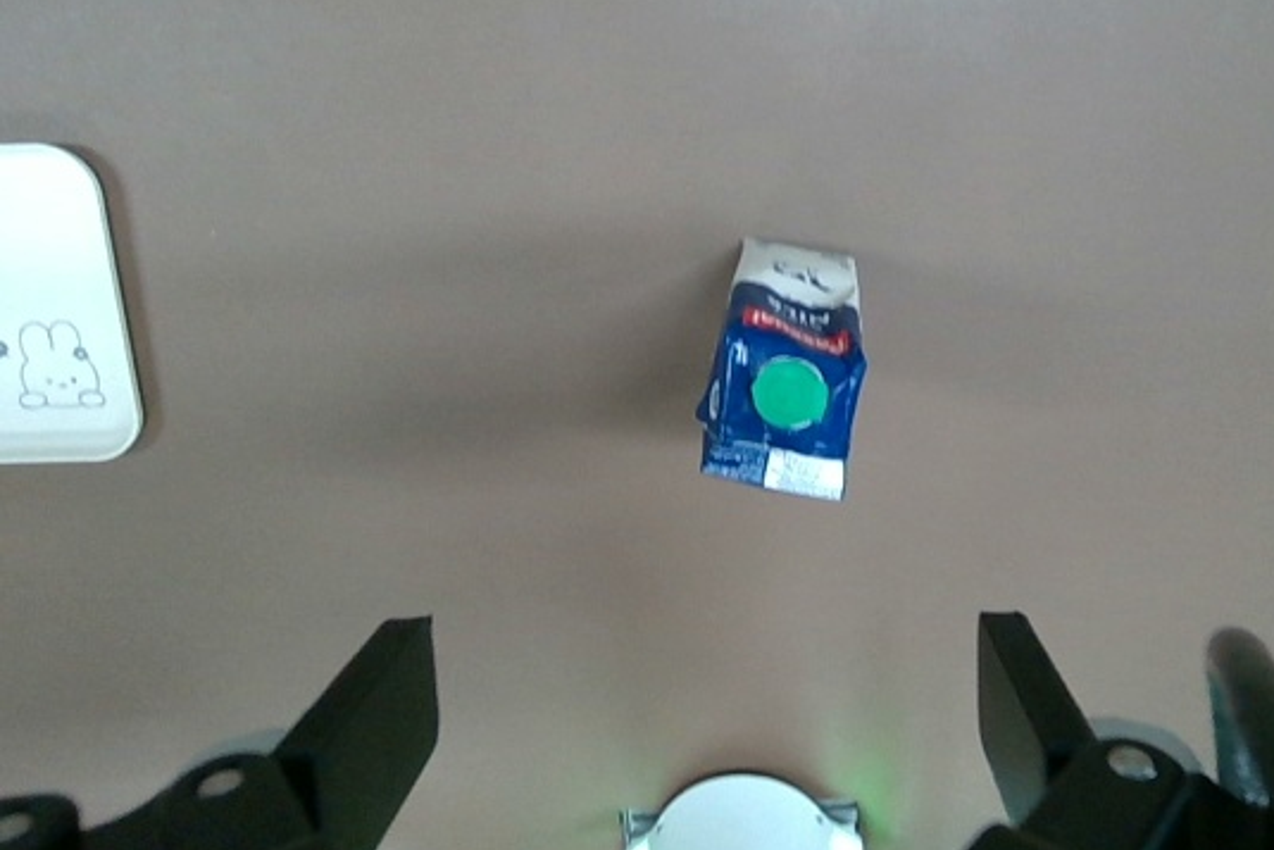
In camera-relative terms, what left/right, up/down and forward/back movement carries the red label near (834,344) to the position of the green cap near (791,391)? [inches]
0.9 inches left / 0.8 inches down / 1.7 inches back
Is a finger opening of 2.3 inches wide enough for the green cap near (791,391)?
yes
